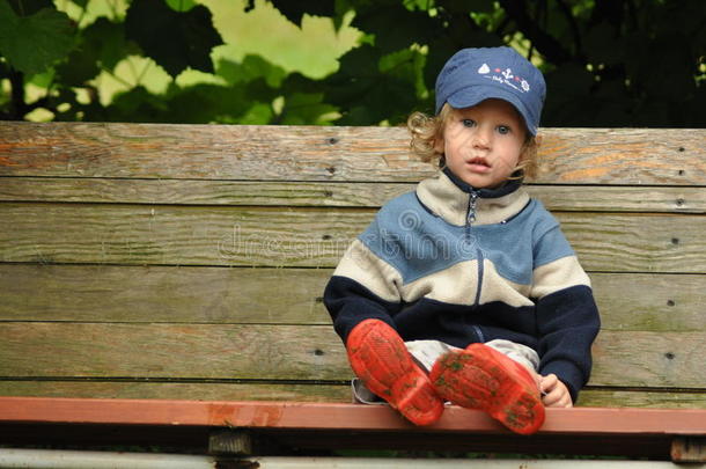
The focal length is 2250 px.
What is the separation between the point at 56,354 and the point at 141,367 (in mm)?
241

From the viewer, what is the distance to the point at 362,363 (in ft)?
14.2

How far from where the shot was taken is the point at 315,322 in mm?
6297

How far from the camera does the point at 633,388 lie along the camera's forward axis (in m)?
6.20

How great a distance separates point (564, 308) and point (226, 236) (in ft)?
5.18

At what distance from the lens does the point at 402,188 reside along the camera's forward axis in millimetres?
6324

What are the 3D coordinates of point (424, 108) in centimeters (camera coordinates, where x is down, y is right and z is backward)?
(-41, 23, -723)

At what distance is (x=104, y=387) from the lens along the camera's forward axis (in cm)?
626

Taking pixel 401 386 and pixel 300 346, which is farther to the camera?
pixel 300 346

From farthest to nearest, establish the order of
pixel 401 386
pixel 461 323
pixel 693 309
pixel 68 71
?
pixel 68 71, pixel 693 309, pixel 461 323, pixel 401 386

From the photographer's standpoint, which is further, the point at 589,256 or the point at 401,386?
the point at 589,256

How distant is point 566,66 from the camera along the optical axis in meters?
7.29

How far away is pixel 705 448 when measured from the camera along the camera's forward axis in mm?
4340

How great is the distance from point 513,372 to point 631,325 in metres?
2.25

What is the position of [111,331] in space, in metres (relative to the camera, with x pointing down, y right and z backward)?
(0.27, -0.68, -6.30)

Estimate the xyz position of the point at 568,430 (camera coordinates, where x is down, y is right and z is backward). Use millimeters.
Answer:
(363, 401, -4180)

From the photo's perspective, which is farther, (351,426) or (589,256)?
(589,256)

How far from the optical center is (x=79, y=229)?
637 centimetres

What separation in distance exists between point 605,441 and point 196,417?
2.97ft

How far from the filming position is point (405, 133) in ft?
20.9

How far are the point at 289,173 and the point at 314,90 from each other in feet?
5.53

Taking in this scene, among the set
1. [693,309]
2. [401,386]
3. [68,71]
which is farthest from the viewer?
[68,71]

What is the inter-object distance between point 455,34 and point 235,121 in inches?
41.1
